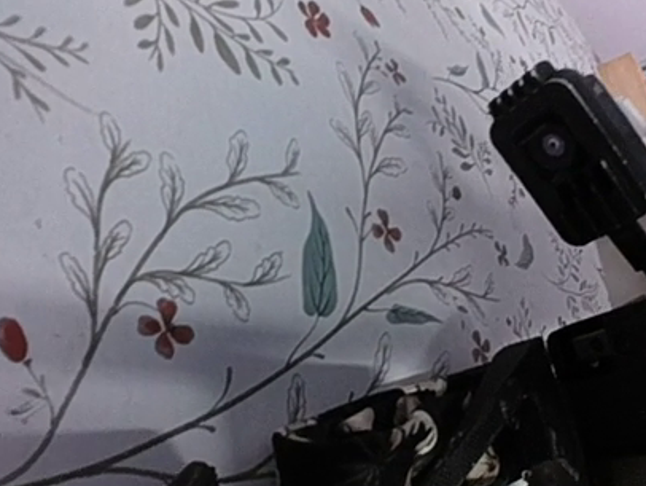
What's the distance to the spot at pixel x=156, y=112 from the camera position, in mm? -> I'd say 123 mm.
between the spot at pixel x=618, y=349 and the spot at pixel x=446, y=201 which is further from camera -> Farther: the spot at pixel x=446, y=201
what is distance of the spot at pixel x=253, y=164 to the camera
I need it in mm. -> Its depth is about 142 mm.
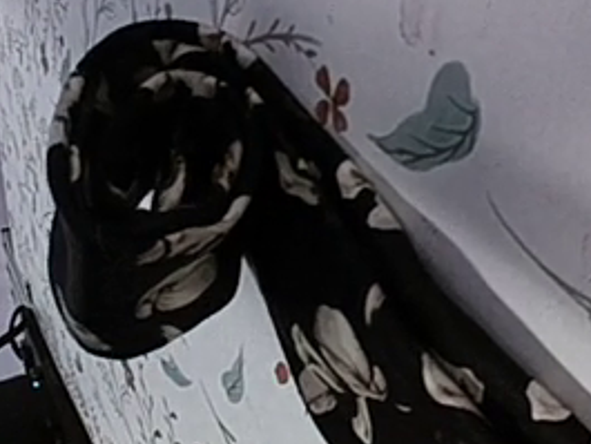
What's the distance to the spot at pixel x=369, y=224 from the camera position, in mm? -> I'd say 127 mm.
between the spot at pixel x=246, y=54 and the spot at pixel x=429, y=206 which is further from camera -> Farther: the spot at pixel x=246, y=54
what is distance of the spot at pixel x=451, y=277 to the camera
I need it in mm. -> Its depth is about 118 mm.
